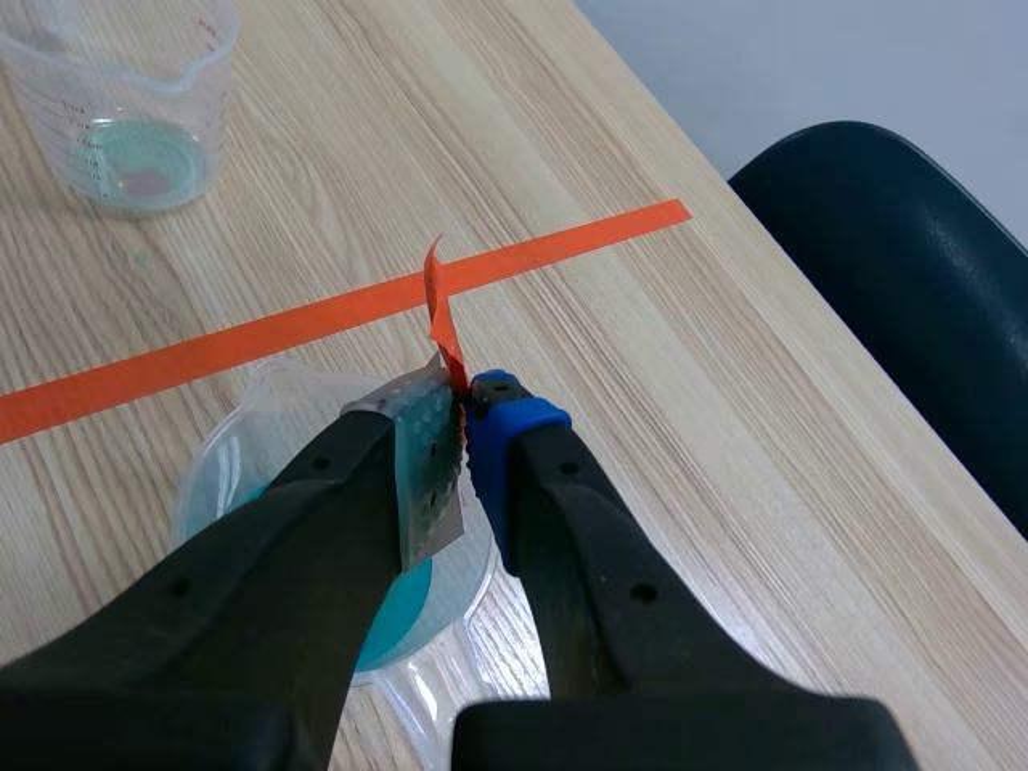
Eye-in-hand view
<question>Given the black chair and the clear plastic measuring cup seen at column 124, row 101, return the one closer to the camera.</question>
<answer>clear plastic measuring cup</answer>
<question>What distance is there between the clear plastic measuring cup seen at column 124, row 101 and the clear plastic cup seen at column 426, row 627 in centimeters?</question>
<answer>22.5</answer>
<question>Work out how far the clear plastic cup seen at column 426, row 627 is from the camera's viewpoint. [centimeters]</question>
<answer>18.8</answer>
